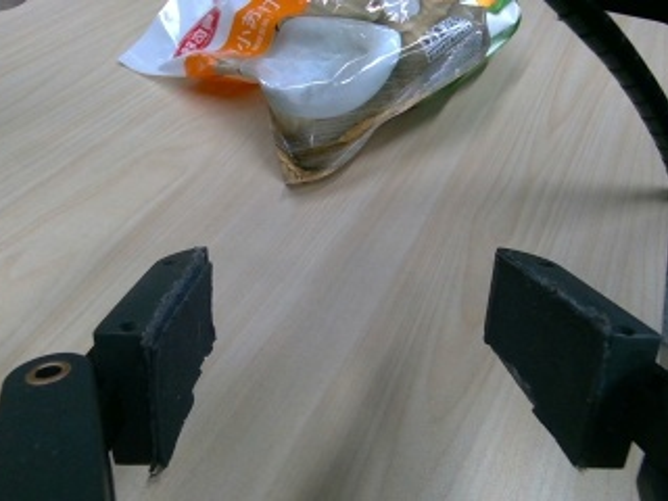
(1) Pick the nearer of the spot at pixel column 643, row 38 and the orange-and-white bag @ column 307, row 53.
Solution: orange-and-white bag @ column 307, row 53
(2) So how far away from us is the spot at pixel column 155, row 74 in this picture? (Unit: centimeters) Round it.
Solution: 30
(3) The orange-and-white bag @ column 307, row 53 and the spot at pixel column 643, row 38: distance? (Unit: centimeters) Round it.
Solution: 28
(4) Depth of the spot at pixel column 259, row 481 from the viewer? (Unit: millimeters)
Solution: 145
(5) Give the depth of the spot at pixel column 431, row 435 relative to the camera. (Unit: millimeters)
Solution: 158
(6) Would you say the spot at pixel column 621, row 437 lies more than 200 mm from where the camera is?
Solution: no
